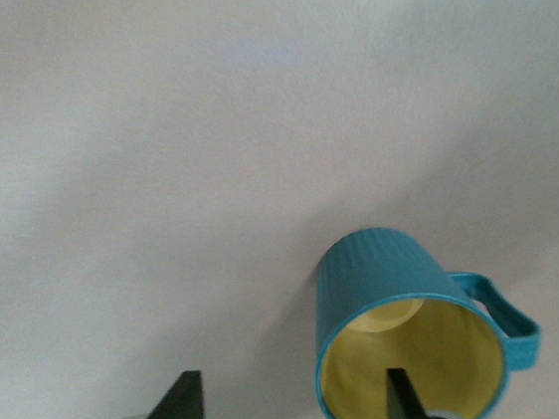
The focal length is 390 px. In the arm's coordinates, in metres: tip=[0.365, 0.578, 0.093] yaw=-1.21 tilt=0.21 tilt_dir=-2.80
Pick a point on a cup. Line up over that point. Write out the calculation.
Cup: at (410, 314)
Where the gripper would land: (302, 288)
Gap right in the picture ~ 0.068 m
Gap up in the picture ~ -0.016 m
Picture right, in the arm's axes = (cos(yaw), sin(yaw)) = (cos(-1.21), sin(-1.21)) = (0.353, -0.936)
Picture up, in the arm's axes = (-sin(yaw), cos(yaw)) = (0.936, 0.353)
Move = gap right * picture right + gap up * picture up = 0.068 * (0.353, -0.936) + (-0.016) * (0.936, 0.353) = (0.009, -0.069) m
Goal = tip + move = (0.365, 0.578) + (0.009, -0.069) = (0.374, 0.509) m
Length of the move = sqrt(0.009**2 + (-0.069)**2) = 0.070 m
Lined up already (within 0.02 m)? 0.070 >= 0.02, so no
